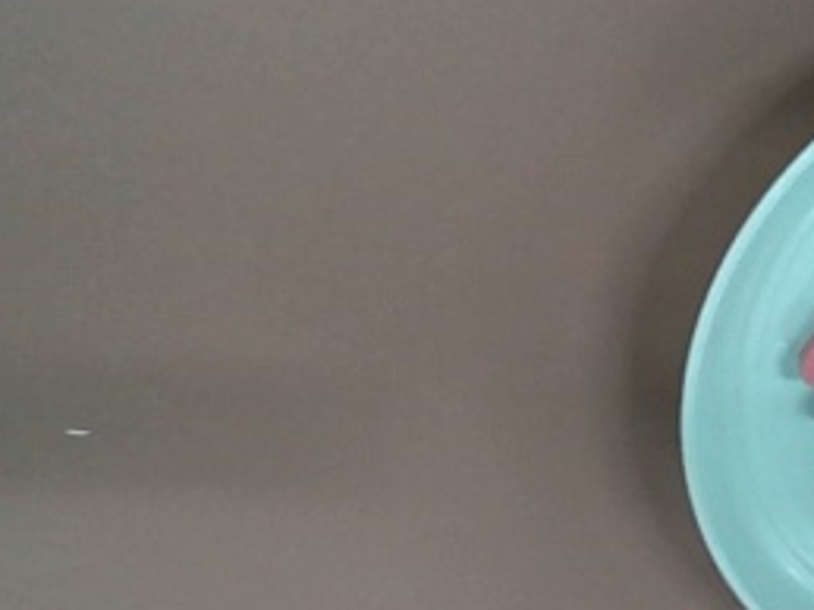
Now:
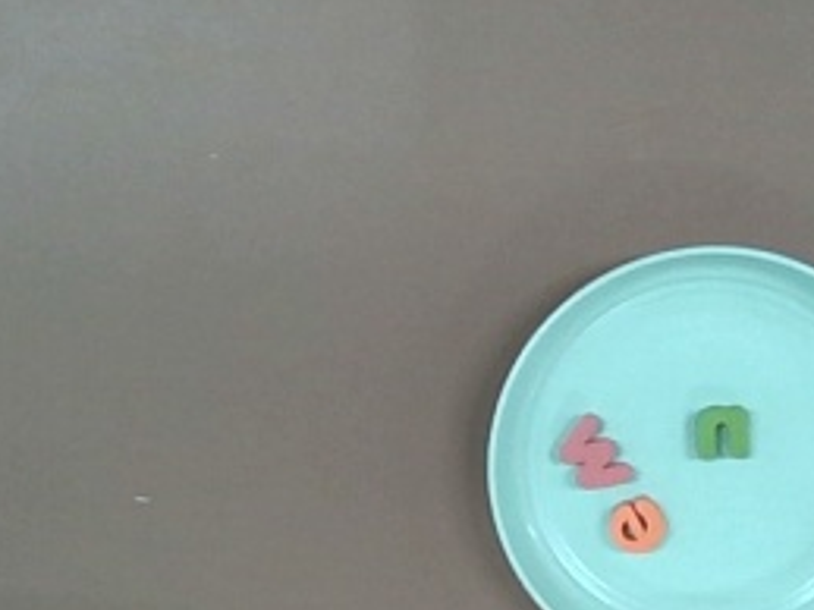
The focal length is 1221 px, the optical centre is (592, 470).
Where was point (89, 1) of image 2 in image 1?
out of view
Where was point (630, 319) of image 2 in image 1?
out of view
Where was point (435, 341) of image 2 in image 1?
[575, 164]
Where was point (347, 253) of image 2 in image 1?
out of view
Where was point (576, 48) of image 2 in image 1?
out of view
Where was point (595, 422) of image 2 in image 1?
out of view
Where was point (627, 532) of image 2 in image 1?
out of view
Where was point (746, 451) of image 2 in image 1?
out of view
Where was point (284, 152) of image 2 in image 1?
out of view
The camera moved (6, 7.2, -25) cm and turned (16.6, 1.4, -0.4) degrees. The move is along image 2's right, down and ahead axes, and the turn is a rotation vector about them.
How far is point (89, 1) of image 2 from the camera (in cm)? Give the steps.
Same point in image 1: out of view, so can't triangulate
Depth by eye: about 52.5 cm
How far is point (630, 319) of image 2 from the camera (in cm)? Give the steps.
Same point in image 1: out of view, so can't triangulate
Depth by eye: about 54.3 cm
